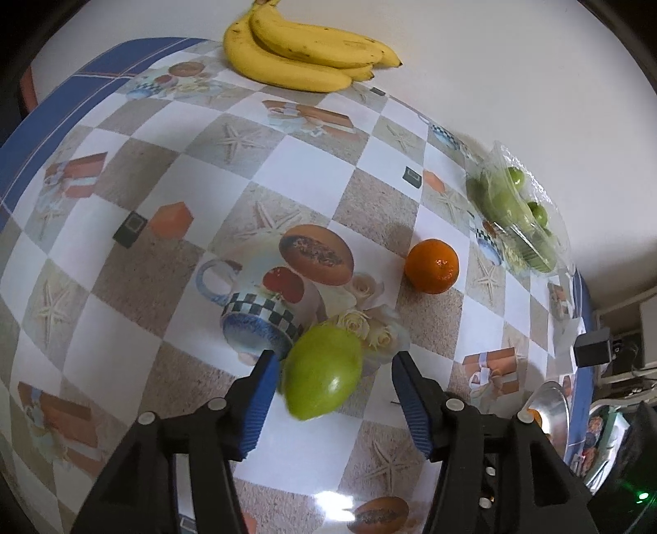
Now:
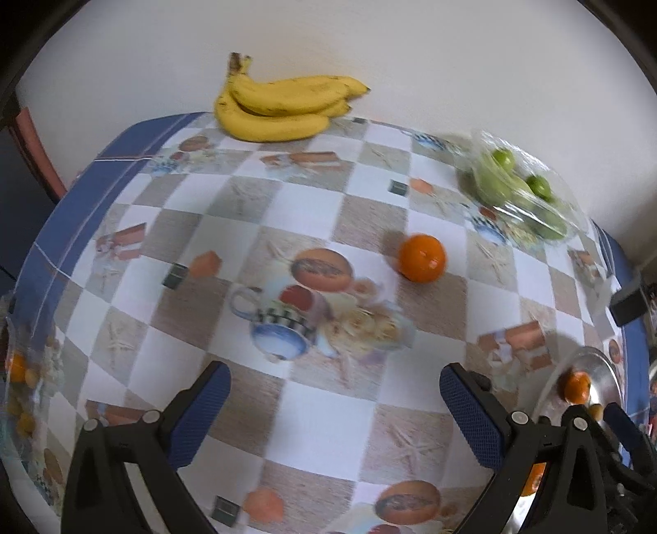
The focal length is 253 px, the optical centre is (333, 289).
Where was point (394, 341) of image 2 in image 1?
[387, 353]
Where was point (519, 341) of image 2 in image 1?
[497, 366]
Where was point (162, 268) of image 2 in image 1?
[116, 216]
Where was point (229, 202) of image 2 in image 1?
[216, 144]
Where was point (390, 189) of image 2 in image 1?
[404, 176]
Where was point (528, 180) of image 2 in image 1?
[530, 205]
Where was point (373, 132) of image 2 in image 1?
[390, 108]
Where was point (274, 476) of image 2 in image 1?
[245, 495]
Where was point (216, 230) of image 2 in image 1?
[192, 176]
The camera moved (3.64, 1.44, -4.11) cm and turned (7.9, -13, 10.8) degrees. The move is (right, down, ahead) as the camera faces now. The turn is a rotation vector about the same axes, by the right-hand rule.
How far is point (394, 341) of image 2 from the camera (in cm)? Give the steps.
In image 1: (387, 353)
Lens distortion: small
With the camera's turn undone = (387, 353) rotated by (-7.9, 13, -10.8) degrees = (472, 380)
Shift in x = 472 - 394 = 78 px
Pixels from centre = 472 - 333 = 139 px
Depth = (focal length * move right - pixels from centre * move ahead) / shift = (253 * 3.64 - 139 * (-4.11)) / 78 = (920.92 - (-571.29)) / 78 = 1492.21 / 78 = 19.1 cm
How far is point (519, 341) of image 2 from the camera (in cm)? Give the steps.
In image 1: (497, 366)
Lens distortion: too large to triangulate
Depth by eye: about 19.1 cm
